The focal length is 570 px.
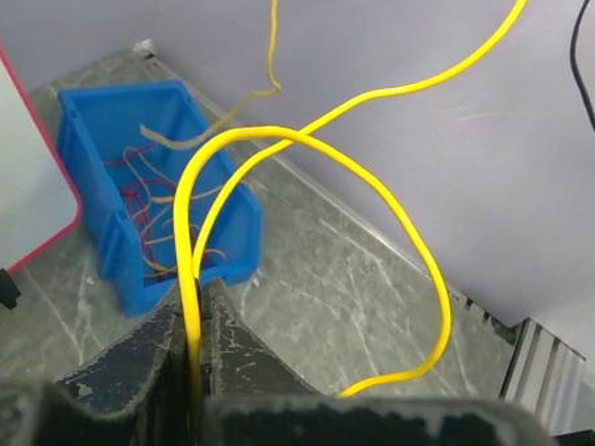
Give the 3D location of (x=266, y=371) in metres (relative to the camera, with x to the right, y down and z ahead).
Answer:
(-0.005, 0.022, 0.084)

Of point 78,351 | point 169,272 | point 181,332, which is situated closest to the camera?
point 181,332

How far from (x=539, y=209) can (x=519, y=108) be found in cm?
13.7

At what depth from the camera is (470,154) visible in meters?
0.750

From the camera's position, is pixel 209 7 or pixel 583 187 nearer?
pixel 583 187

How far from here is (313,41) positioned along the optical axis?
0.763 meters

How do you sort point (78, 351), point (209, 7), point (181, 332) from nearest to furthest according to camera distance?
point (181, 332) < point (78, 351) < point (209, 7)

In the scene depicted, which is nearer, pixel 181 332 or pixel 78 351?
pixel 181 332

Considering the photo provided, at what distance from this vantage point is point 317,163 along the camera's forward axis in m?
0.860

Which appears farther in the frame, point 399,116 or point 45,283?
point 399,116

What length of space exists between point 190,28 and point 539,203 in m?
0.542

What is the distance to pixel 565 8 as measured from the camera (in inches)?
24.36

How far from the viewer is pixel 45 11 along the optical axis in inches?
25.15

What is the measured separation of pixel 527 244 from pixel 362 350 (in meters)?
0.272

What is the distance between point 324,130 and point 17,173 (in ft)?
1.464

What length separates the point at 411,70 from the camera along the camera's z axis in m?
0.726

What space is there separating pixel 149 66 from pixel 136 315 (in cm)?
43.1

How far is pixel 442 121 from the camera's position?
744 millimetres

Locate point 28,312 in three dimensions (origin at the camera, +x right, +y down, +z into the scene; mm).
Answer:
(-266, 89, 533)

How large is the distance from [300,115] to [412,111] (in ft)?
0.541

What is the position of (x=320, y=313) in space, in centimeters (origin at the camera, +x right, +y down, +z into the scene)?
(2.5, 10.9, 69.4)

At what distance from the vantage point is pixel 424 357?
2.373 feet

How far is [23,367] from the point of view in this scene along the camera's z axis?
501mm
